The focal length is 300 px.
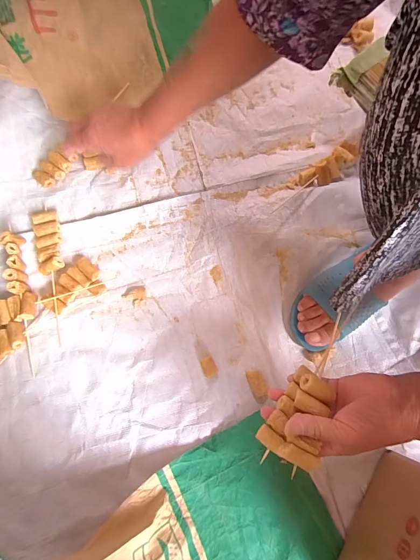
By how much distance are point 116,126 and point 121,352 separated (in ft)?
1.029

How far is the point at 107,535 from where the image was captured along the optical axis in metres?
0.331

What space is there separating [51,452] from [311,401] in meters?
0.355

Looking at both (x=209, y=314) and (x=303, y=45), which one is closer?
(x=303, y=45)

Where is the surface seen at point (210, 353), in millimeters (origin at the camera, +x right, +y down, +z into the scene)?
(1, 111, 455)

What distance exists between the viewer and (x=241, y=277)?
0.482 metres

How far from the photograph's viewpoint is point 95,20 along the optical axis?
521 mm

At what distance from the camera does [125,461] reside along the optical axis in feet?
1.374

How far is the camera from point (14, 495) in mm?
375

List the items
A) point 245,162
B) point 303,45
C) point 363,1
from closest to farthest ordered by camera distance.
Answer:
point 363,1 < point 303,45 < point 245,162

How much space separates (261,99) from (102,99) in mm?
293

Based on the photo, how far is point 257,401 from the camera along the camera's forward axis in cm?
44.1

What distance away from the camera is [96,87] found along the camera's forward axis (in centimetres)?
53.5

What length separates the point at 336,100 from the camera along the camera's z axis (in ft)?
1.844

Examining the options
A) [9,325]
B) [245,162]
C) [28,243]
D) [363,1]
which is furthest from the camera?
[245,162]

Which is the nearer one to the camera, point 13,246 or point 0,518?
point 0,518

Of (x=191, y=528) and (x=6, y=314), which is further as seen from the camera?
(x=6, y=314)

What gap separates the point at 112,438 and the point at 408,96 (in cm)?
48.0

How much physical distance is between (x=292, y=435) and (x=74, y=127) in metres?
0.465

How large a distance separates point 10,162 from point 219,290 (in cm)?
42.3

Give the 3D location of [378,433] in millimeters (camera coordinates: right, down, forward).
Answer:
(158, 143, 281)

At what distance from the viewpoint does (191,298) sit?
475 millimetres

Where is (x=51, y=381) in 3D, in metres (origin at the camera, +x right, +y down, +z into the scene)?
(-0.231, 0.148, 0.438)
